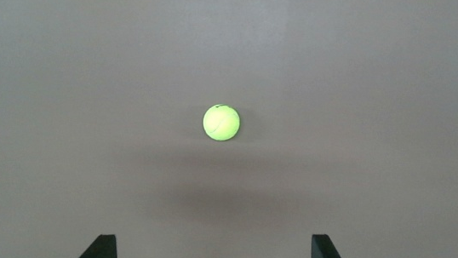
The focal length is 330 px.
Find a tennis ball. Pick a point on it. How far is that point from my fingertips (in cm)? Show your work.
Where the fingertips would meet: pixel (215, 240), depth ≈ 16.4 cm
Tennis ball: pixel (220, 119), depth ≈ 59.2 cm
Ahead = object depth - fingertip depth = 59.2 - 16.4 = 42.8 cm
Right of the fingertips ≈ -1.6 cm
Down from the fingertips ≈ -5.4 cm
Total distance = √(ahead² + right² + down²) = √(42.8² + (-1.6)² + (-5.4)²) = 43.2 cm
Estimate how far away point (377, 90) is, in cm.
61.5
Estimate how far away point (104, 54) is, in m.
0.623
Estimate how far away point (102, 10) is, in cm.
61.3
